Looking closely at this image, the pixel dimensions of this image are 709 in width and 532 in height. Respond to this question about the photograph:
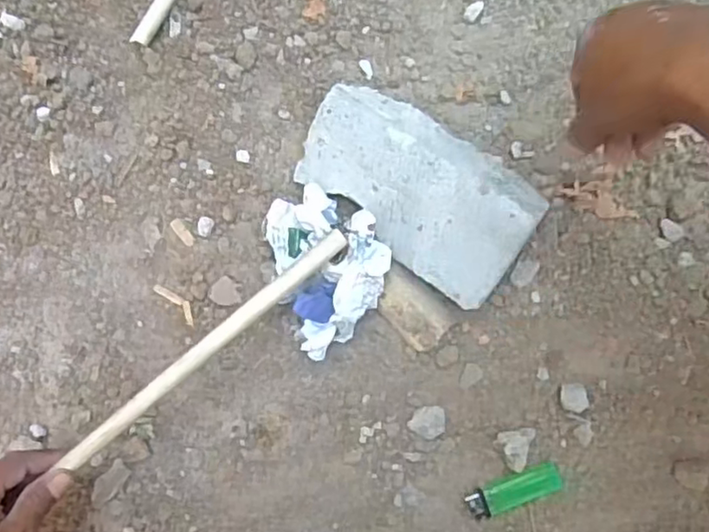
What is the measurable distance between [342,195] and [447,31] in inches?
7.10

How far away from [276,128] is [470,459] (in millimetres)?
339

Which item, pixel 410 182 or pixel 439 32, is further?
pixel 439 32

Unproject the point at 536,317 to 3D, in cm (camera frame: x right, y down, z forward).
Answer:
(15.6, 4.4, 56.1)

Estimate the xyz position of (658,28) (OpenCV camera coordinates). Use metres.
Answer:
(0.160, -0.126, 0.347)

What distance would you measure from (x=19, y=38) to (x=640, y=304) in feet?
2.031

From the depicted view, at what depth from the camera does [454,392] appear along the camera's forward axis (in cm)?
55.7

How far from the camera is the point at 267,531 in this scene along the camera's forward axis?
0.552m

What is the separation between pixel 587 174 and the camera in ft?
1.864

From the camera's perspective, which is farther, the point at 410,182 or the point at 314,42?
the point at 314,42

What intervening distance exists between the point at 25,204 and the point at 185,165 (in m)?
0.155

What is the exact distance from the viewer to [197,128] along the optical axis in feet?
1.925

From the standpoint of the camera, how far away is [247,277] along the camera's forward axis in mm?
581

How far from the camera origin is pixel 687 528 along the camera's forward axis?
0.548m

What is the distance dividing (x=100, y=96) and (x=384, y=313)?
33.5cm

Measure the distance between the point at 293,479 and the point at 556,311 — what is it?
26.9cm

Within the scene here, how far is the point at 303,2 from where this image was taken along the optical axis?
23.60 inches

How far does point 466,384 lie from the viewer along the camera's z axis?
554mm

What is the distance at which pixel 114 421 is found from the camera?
493mm

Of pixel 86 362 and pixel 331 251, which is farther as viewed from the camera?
pixel 86 362

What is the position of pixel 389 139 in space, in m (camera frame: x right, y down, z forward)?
(0.028, -0.100, 0.512)
